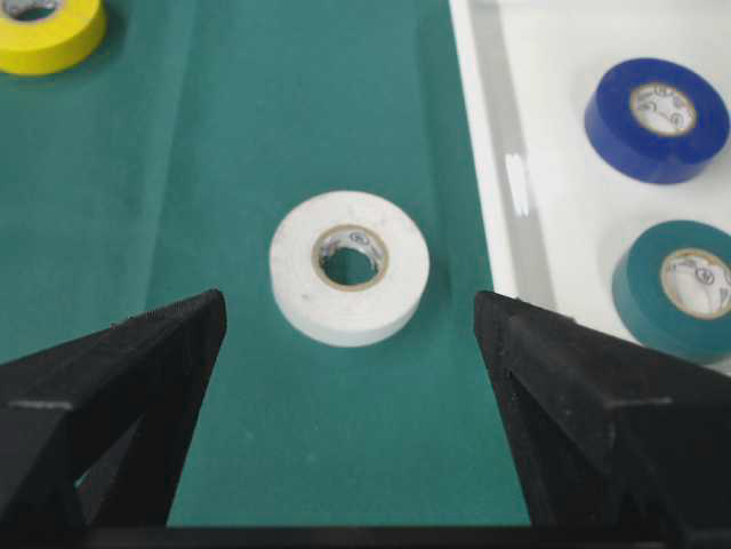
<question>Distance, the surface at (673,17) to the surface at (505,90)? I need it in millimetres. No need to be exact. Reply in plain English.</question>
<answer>Best guess: 130 mm.</answer>
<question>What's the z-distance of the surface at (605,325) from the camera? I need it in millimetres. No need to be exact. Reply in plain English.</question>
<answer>Approximately 356 mm.</answer>
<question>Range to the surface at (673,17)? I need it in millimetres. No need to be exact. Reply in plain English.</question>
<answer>Depth: 457 mm.</answer>
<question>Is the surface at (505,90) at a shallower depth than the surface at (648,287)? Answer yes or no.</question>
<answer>no</answer>
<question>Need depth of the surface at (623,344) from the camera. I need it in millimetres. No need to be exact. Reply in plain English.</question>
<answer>Approximately 112 mm.</answer>
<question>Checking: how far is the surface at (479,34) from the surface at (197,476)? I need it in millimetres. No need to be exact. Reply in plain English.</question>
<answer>Just about 294 mm.</answer>
